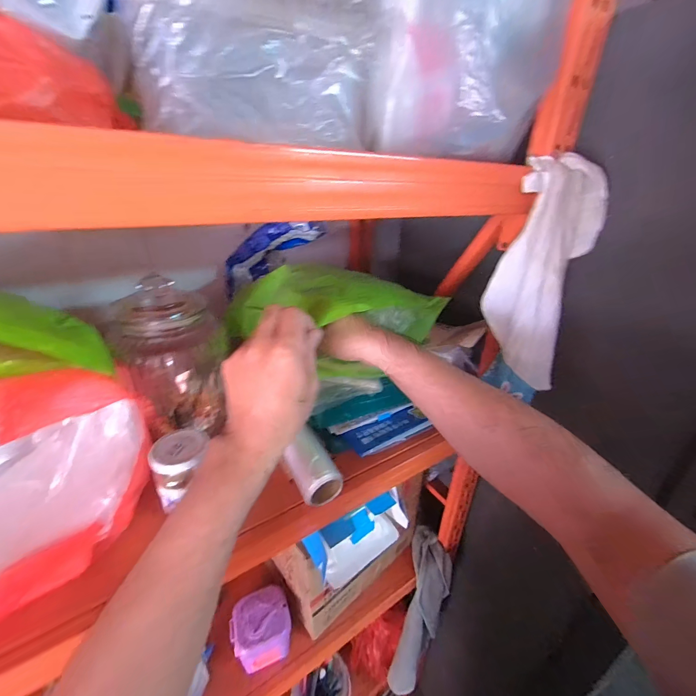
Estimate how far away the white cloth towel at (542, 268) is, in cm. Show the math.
Edges: (580, 155), (510, 369)
True size ≈ 28.2 cm
Size in pixels = sqrt((580 - 510)^2 + (369 - 155)^2) = 225 px
Focal length ≈ 320 px
Depth = focal length * true size / size in pixels = 320 * 28.2 / 225 = 40.1 cm
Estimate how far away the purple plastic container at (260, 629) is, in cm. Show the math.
Edges: (260, 588), (260, 670)
True size ≈ 13.1 cm
Size in pixels = 670 - 588 = 82 px
Depth = focal length * true size / size in pixels = 320 * 13.1 / 82 = 51.1 cm
